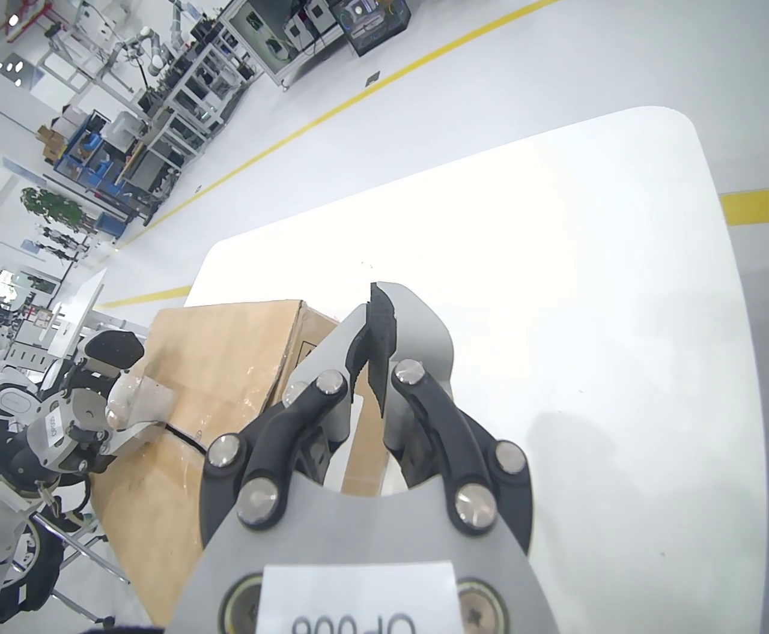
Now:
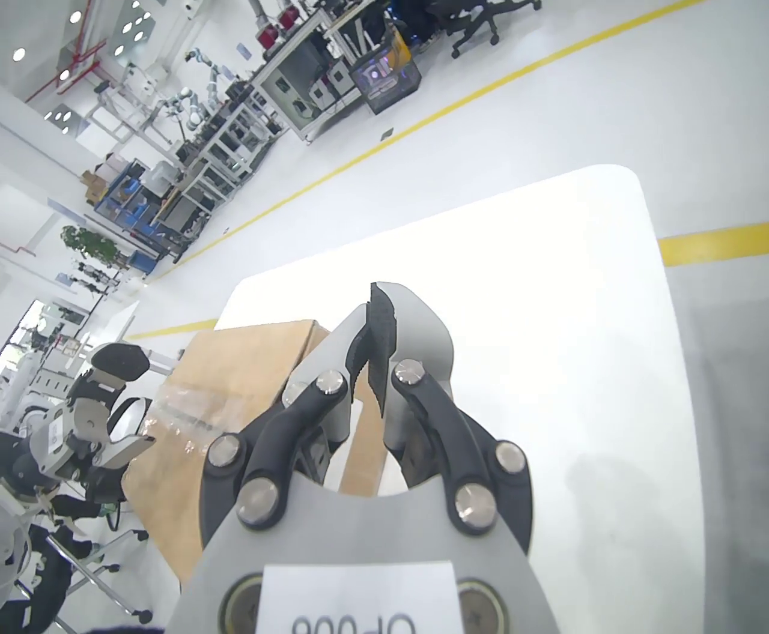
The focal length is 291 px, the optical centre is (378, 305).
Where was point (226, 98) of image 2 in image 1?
[191, 40]
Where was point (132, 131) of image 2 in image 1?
[89, 79]
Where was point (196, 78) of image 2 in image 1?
[158, 17]
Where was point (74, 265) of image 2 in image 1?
[39, 230]
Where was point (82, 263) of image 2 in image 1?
[46, 228]
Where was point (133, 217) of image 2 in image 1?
[96, 176]
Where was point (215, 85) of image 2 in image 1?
[179, 23]
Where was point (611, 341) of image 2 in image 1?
[666, 321]
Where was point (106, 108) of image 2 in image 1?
[58, 54]
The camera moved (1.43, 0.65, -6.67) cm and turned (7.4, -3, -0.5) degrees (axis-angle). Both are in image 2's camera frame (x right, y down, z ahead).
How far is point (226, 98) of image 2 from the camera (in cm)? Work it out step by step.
In image 1: (191, 40)
Lens distortion: too large to triangulate
Depth ≈ 461.8 cm
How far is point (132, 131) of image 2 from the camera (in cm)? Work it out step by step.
In image 1: (89, 79)
Lens distortion: too large to triangulate
Depth ≈ 453.7 cm
